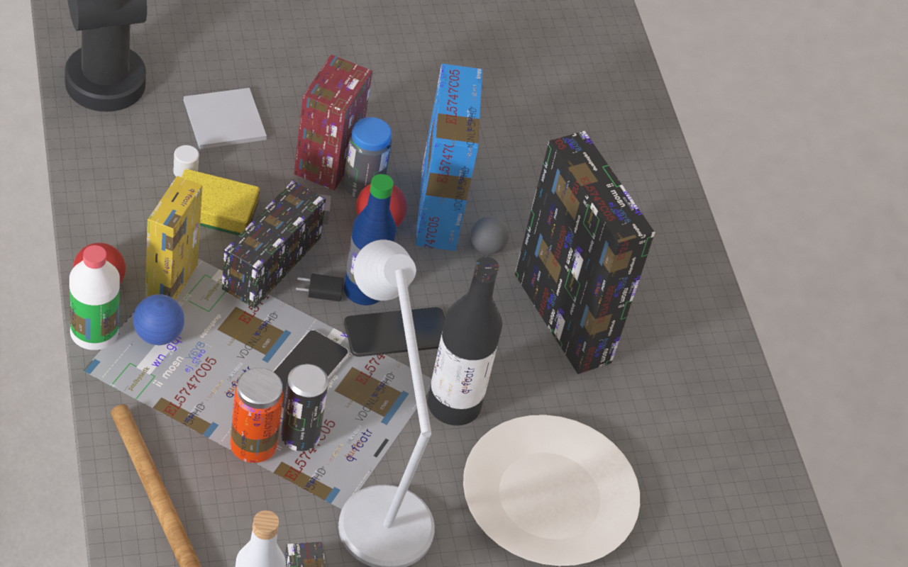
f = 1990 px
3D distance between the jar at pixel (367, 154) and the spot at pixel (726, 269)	0.57 meters
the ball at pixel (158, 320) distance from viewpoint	2.71 meters
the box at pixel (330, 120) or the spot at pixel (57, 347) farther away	The spot at pixel (57, 347)
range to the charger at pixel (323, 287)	2.85 meters
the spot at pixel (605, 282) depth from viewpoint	2.68 meters
